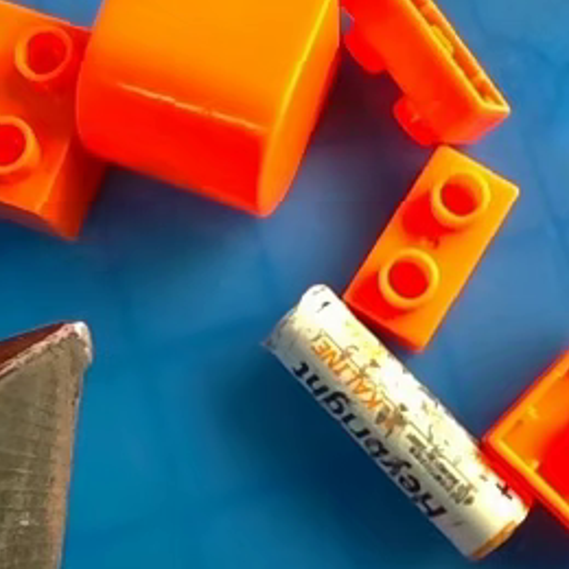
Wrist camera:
Right or left: which way would the battery need to move to be horizontally centred in the frame? -> Left.
For grasp planning: is the width of the orange brick at pixel [430, 250] more than 4 centimetres? -> No.
The orange brick at pixel [430, 250] won't move. To reach it, does the battery go up or down in the image? -> Up.
Picture the camera frozen in place: which way must the orange brick at pixel [430, 250] move to reach the horizontal centre of the image? -> Left.
